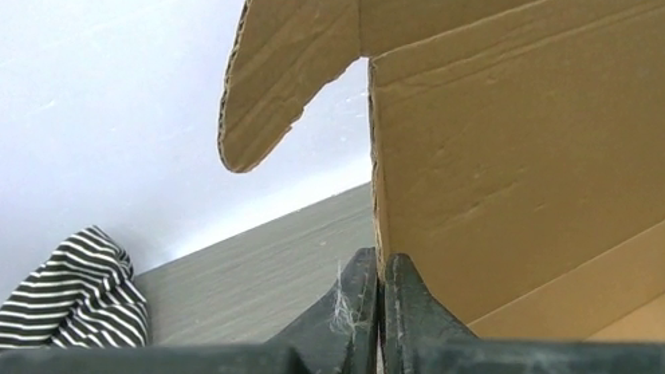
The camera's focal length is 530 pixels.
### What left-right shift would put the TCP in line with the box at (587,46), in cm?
Right by 7.7 centimetres.

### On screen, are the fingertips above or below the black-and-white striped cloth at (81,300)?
Above.

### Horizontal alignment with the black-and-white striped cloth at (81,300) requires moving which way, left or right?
Left.

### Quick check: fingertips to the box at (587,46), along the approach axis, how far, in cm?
Approx. 8.4 centimetres.

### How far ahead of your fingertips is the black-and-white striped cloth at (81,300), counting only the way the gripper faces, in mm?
Approx. 152 millimetres.

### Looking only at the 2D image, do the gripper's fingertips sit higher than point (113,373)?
Yes.

